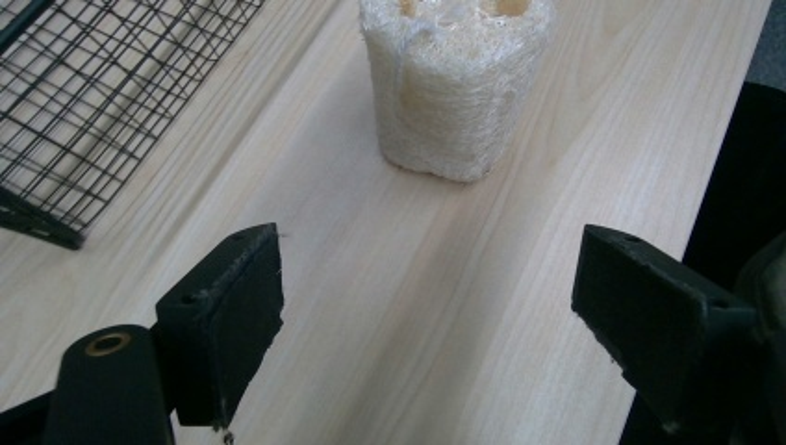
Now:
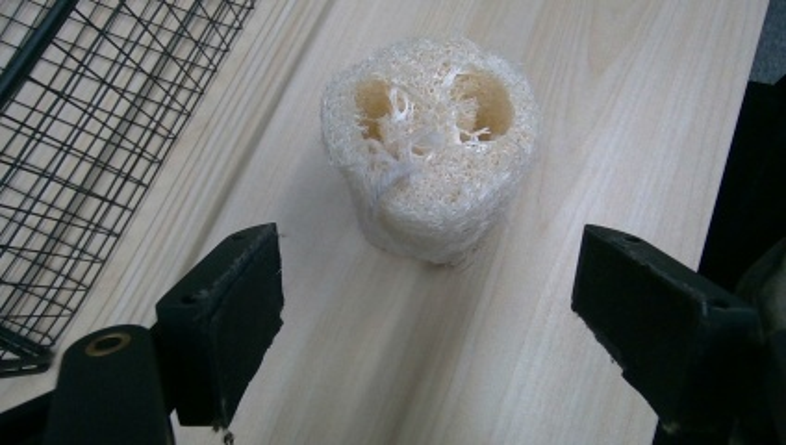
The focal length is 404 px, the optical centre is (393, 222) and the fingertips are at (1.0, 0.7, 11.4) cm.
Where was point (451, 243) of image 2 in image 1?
[465, 130]
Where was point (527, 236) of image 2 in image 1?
[535, 170]
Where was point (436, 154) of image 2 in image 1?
[459, 26]
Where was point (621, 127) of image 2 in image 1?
[631, 81]
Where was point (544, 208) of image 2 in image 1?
[552, 146]
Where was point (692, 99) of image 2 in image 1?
[698, 68]
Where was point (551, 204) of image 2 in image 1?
[560, 145]
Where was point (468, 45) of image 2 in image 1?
out of view
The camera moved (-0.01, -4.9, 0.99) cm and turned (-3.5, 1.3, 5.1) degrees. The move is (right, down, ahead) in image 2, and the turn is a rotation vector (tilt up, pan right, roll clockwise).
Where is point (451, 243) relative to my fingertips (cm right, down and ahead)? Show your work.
Same point in image 1: (465, 130)
Lens distortion: small
With the camera's turn undone = (465, 130) rotated by (3.5, -1.3, -5.1) degrees = (447, 98)
Disparity in y = 98 - 243 = -145 px
Pixels from centre = 98 - 222 = -124 px
Depth = (focal length * move down - pixels from centre * move ahead) / disparity = (404 * (-4.9) - (-124) * 0.99) / (-145) = (-1979.6 - (-122.76)) / (-145) = -1856.84 / (-145) = 12.8 cm
Right of the camera = (x - centre x) * depth / focal length = (451 - 393) * 12.8 / 404 = 1.8 cm
Down from the camera = (y - centre y) * depth / focal length = (243 - 222) * 12.8 / 404 = 0.7 cm
From the fingertips = (right, down, depth) - fingertips = (1.8, 0.7, 12.8) - (1.0, 0.7, 11.4) = (0.8, 0.0, 1.4) cm
If I closed now, would that point be between the fingertips? maybe
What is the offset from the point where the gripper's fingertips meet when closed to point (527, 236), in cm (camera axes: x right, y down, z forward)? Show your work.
Same point in image 1: (535, 170)
Lens distortion: small
With the camera's turn undone = (535, 170) rotated by (3.5, -1.3, -5.1) degrees = (520, 133)
Disparity in y = 133 - 236 = -103 px
Pixels from centre = 133 - 222 = -89 px
Depth = (focal length * move down - pixels from centre * move ahead) / disparity = (404 * (-4.9) - (-89) * 0.99) / (-103) = (-1979.6 - (-88.11)) / (-103) = -1891.49 / (-103) = 18.4 cm
Right of the camera = (x - centre x) * depth / focal length = (527 - 393) * 18.4 / 404 = 6.1 cm
Down from the camera = (y - centre y) * depth / focal length = (236 - 222) * 18.4 / 404 = 0.6 cm
From the fingertips = (right, down, depth) - fingertips = (6.1, 0.6, 18.4) - (1.0, 0.7, 11.4) = (5.1, -0.1, 7.0) cm
If I closed now, would that point be between the fingertips? no
